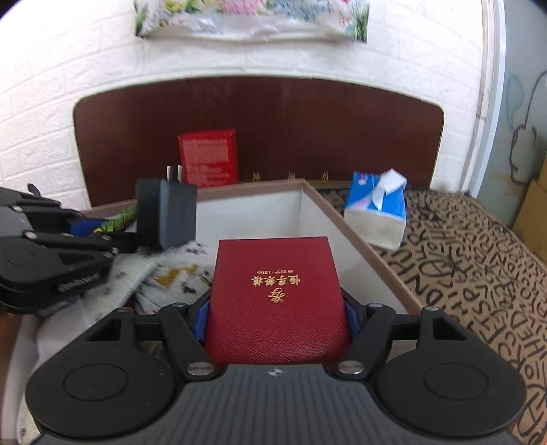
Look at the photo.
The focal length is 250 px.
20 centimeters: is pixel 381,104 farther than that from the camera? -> yes
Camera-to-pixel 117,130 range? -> 36.2 centimeters, roughly.
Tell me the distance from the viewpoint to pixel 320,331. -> About 9.1 centimeters.
